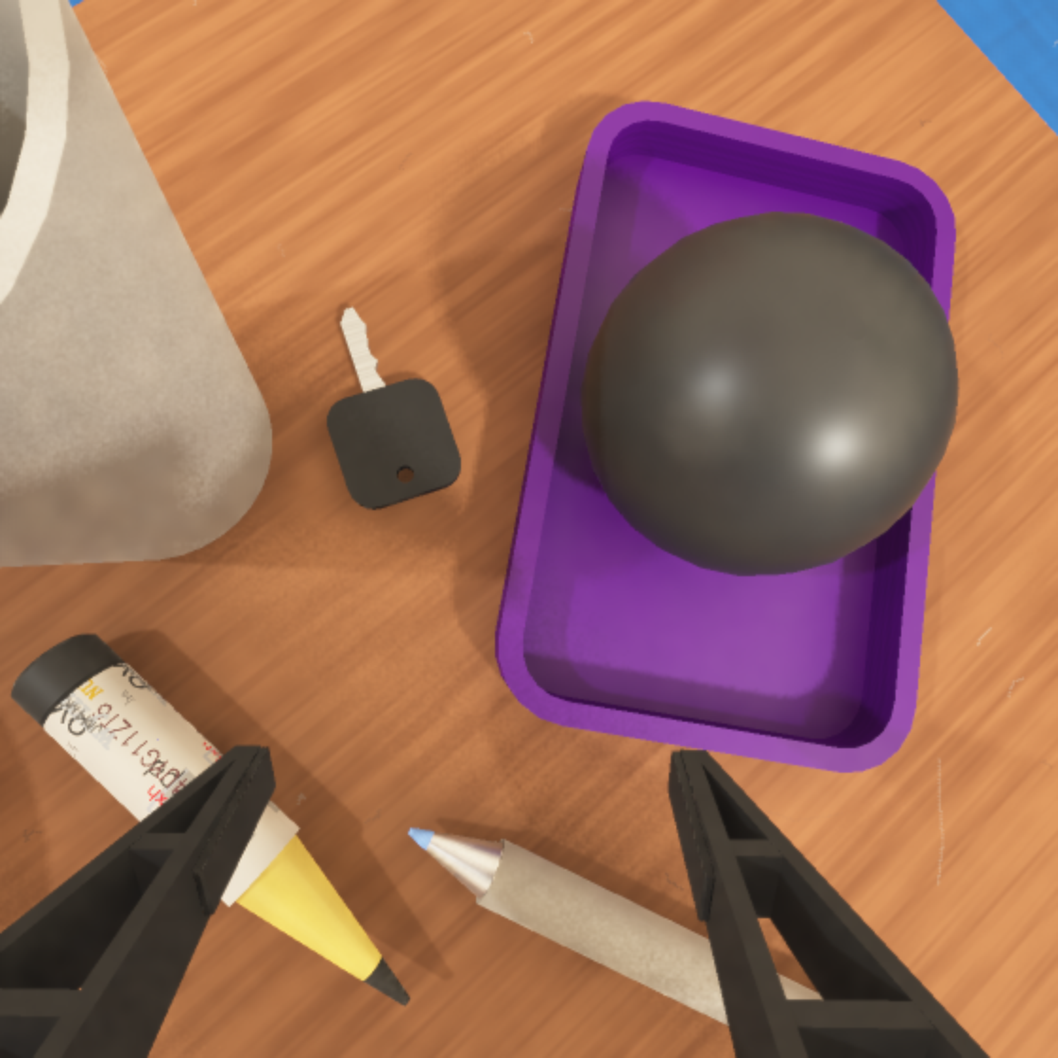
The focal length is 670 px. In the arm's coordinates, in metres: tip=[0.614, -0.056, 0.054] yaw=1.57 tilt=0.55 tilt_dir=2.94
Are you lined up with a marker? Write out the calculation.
Marker: at (588, 919)
Going straight down, the gripper lands at: (466, 720)
Gap right in the picture: about 0.025 m
Gap up in the picture: about -0.037 m
Picture right, in the arm's axes = (cos(yaw), sin(yaw)) = (cos(1.57), sin(1.57)) = (0.001, 1.000)
Picture up, in the arm's axes = (-sin(yaw), cos(yaw)) = (-1.000, 0.001)
Move = gap right * picture right + gap up * picture up = 0.025 * (0.001, 1.000) + (-0.037) * (-1.000, 0.001) = (0.037, 0.025) m
Target = tip + move = (0.614, -0.056) + (0.037, 0.025) = (0.651, -0.031) m
Length of the move = sqrt(0.037^2 + 0.025^2) = 0.045 m
Lined up (within 0.02 m)? 0.045 >= 0.02, so no
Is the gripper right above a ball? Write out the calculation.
Ball: at (769, 393)
Going straight down, the gripper lands at: (466, 720)
Gap right in the picture: about 0.042 m
Gap up in the picture: about 0.055 m
Picture right, in the arm's axes = (cos(yaw), sin(yaw)) = (cos(1.57), sin(1.57)) = (0.001, 1.000)
Picture up, in the arm's axes = (-sin(yaw), cos(yaw)) = (-1.000, 0.001)
Move = gap right * picture right + gap up * picture up = 0.042 * (0.001, 1.000) + 0.055 * (-1.000, 0.001) = (-0.055, 0.042) m
Target = tip + move = (0.614, -0.056) + (-0.055, 0.042) = (0.559, -0.014) m
Length of the move = sqrt((-0.055)^2 + 0.042^2) = 0.069 m
Lined up (within 0.02 m)? 0.069 >= 0.02, so no
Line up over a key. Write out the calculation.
Key: at (390, 431)
Going straight down, the gripper lands at: (466, 720)
Gap right in the picture: about -0.019 m
Gap up in the picture: about 0.066 m
Picture right, in the arm's axes = (cos(yaw), sin(yaw)) = (cos(1.57), sin(1.57)) = (0.001, 1.000)
Picture up, in the arm's axes = (-sin(yaw), cos(yaw)) = (-1.000, 0.001)
Move = gap right * picture right + gap up * picture up = -0.019 * (0.001, 1.000) + 0.066 * (-1.000, 0.001) = (-0.066, -0.019) m
Target = tip + move = (0.614, -0.056) + (-0.066, -0.019) = (0.548, -0.075) m
Length of the move = sqrt((-0.066)^2 + (-0.019)^2) = 0.069 m
Lined up before the move (within 0.02 m)? 0.069 >= 0.02, so no
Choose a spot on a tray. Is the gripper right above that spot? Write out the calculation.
Tray: at (650, 601)
Going straight down, the gripper lands at: (466, 720)
Gap right in the picture: about 0.042 m
Gap up in the picture: about 0.027 m
Picture right, in the arm's axes = (cos(yaw), sin(yaw)) = (cos(1.57), sin(1.57)) = (0.001, 1.000)
Picture up, in the arm's axes = (-sin(yaw), cos(yaw)) = (-1.000, 0.001)
Move = gap right * picture right + gap up * picture up = 0.042 * (0.001, 1.000) + 0.027 * (-1.000, 0.001) = (-0.027, 0.042) m
Target = tip + move = (0.614, -0.056) + (-0.027, 0.042) = (0.587, -0.014) m
Length of the move = sqrt((-0.027)^2 + 0.042^2) = 0.050 m
Lined up (within 0.02 m)? 0.050 >= 0.02, so no
